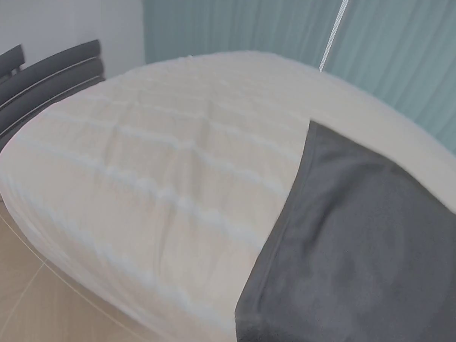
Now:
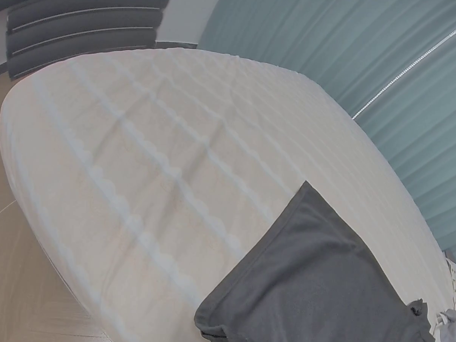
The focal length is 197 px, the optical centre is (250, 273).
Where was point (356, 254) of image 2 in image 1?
[390, 171]
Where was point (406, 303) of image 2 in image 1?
[455, 212]
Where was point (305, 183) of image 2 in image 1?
[311, 122]
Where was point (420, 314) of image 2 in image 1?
out of view
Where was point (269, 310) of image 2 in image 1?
[337, 233]
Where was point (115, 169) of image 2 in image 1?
[129, 160]
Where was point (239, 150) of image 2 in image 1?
[237, 115]
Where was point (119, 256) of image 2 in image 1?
[162, 226]
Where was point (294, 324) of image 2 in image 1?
[367, 242]
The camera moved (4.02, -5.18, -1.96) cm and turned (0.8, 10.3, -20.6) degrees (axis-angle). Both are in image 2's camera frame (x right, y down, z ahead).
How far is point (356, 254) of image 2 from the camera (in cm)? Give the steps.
Same point in image 1: (390, 171)
Lens distortion: too large to triangulate
Depth ~ 34.9 cm
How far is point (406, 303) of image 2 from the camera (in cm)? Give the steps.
Same point in image 1: (455, 212)
Lens distortion: too large to triangulate
Depth ~ 43.7 cm
